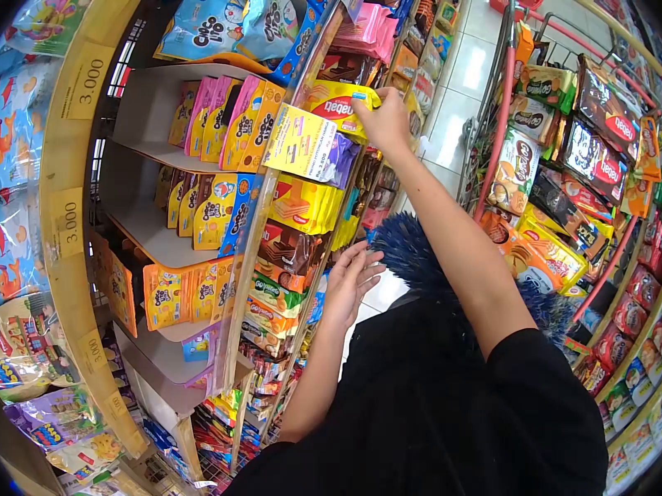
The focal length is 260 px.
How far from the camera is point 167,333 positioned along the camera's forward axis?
285mm

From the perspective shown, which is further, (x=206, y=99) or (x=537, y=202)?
(x=537, y=202)

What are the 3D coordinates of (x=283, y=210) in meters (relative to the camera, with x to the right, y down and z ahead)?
(-0.083, -0.066, 0.445)

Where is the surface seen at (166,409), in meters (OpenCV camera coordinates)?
(-0.338, 0.331, 0.362)

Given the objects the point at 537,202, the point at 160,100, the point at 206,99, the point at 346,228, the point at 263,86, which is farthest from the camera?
the point at 346,228

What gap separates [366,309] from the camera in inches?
51.85

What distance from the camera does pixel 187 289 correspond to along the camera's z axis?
0.986ft

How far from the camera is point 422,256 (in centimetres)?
39.2

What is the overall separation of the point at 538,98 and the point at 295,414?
2.120ft

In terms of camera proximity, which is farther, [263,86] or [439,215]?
[439,215]

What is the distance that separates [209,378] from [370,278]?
34.7 centimetres

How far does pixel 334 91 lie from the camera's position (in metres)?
0.370

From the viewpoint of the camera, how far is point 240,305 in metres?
0.378

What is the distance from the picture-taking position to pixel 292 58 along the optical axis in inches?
9.06

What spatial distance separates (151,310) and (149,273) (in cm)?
5.9

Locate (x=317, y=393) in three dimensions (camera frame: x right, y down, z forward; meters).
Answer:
(-0.021, 0.227, 0.353)

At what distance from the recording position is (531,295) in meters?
0.332

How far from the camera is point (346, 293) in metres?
0.360

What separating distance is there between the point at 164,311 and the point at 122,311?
2.49 inches

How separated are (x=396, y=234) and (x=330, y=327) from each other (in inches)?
6.99

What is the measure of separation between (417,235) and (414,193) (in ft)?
0.328

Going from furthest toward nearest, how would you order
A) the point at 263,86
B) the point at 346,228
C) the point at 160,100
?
the point at 346,228
the point at 160,100
the point at 263,86

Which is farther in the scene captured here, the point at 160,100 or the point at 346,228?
the point at 346,228
